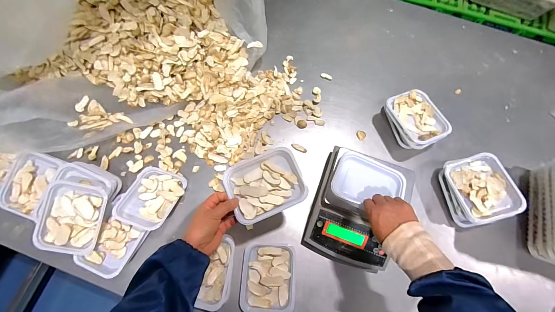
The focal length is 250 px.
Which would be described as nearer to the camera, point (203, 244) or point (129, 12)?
point (203, 244)

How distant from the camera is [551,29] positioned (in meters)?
1.676

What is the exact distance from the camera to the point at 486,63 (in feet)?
2.526

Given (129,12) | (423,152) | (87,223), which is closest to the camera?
(87,223)

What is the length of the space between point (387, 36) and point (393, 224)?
2.097ft

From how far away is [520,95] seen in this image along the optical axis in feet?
2.424

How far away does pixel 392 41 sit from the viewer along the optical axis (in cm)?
79.2

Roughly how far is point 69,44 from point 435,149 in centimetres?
93.9

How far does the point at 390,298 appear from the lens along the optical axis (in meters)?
0.566

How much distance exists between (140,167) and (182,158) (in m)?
0.106

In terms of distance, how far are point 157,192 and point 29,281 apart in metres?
1.083

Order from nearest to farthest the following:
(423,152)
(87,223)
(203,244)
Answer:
(203,244) → (87,223) → (423,152)

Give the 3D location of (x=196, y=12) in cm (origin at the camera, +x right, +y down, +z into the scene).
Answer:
(-20.6, -36.6, 63.8)

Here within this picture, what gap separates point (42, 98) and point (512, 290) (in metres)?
1.170

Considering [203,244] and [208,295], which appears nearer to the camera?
[203,244]

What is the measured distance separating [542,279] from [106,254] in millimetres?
1013

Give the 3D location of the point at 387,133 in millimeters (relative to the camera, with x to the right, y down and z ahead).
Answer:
(307, -62, 699)

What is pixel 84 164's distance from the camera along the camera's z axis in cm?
59.1

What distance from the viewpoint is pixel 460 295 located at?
0.306 m

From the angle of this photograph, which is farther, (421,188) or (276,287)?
(421,188)

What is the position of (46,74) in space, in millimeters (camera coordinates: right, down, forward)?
(-555, -197, 602)

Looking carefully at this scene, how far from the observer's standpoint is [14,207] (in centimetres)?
57.2

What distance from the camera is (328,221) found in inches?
22.22
